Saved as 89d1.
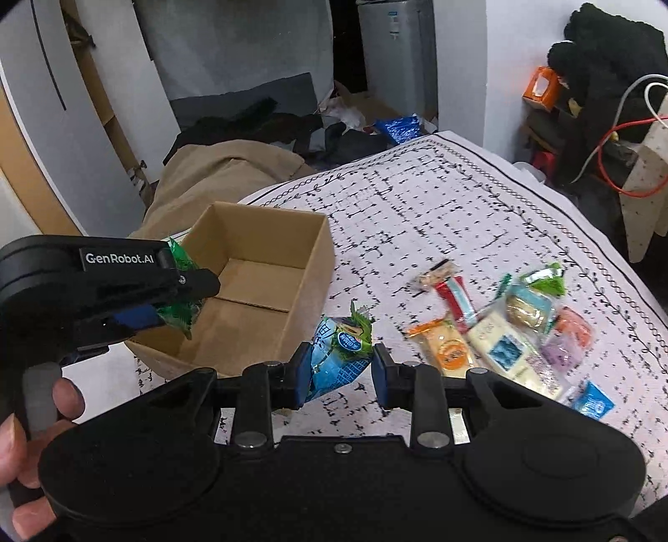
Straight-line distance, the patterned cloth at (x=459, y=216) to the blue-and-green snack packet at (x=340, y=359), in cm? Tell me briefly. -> Straight line: 36.2 cm.
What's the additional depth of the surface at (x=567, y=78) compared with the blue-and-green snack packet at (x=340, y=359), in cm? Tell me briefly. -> Just about 42.1 cm.
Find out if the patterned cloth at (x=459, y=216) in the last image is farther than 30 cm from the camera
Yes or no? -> yes
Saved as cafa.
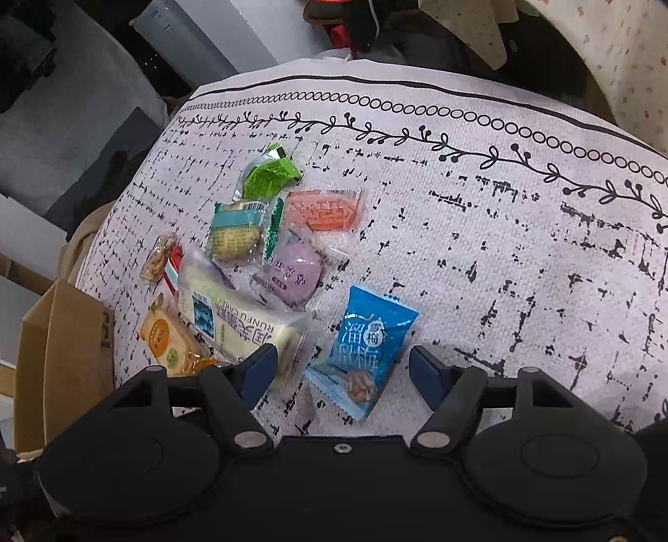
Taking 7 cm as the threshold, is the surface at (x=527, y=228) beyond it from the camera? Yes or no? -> yes
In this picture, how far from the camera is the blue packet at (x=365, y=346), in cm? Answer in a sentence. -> It's roughly 15.2 cm from the lens.
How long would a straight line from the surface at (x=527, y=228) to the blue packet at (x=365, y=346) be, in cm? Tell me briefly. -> Approximately 11.6 cm.
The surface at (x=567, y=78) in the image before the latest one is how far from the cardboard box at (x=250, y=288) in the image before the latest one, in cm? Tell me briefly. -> Looks like 93.0 cm.
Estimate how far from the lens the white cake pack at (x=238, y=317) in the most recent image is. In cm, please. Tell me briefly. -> Approximately 18.0 cm.
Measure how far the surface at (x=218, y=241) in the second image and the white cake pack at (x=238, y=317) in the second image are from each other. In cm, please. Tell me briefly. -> approx 7.9 cm
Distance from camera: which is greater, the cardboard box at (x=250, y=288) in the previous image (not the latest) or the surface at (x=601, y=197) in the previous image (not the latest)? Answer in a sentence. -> The surface at (x=601, y=197) in the previous image (not the latest) is more distant.
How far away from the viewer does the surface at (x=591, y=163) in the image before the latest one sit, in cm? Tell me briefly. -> 56.3 cm.
